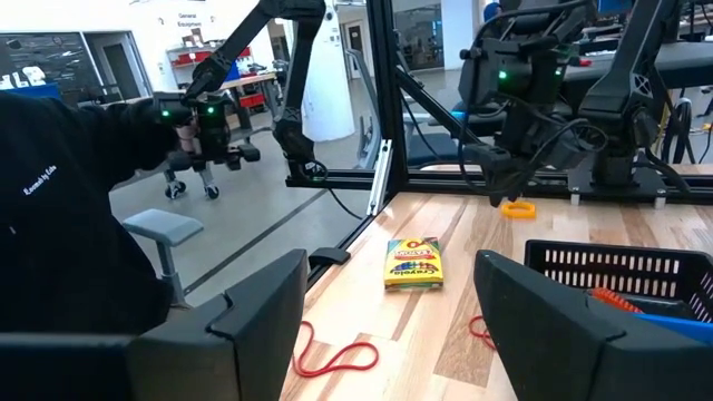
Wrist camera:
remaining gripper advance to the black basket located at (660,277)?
0.209 metres or so.
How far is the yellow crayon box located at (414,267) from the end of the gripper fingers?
0.365 metres away.
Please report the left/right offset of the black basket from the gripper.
Estimate: 0.288 metres right.
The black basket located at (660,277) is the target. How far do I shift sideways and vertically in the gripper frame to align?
Go 0.288 metres right and 0.139 metres down.
